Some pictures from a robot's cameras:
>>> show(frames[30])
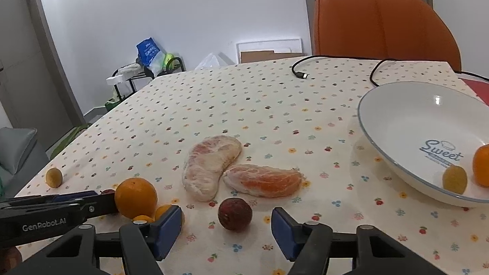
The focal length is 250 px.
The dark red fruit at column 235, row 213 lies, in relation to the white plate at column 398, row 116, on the left side of it in the image.
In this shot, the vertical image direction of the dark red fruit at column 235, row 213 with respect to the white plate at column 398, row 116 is down.
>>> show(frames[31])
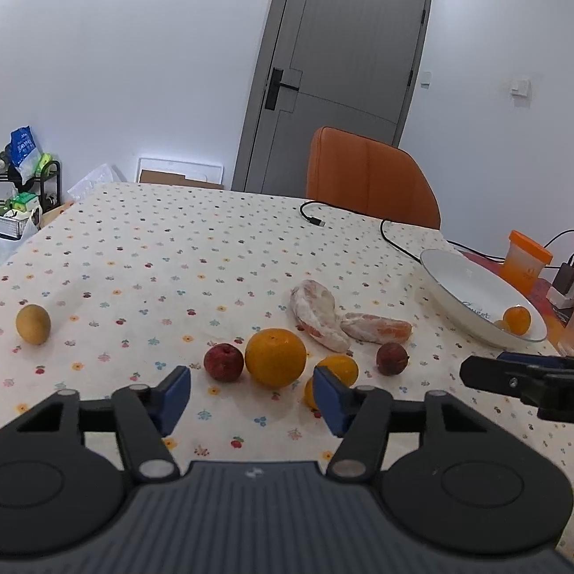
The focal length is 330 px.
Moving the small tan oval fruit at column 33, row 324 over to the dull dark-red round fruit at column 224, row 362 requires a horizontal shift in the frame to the right.
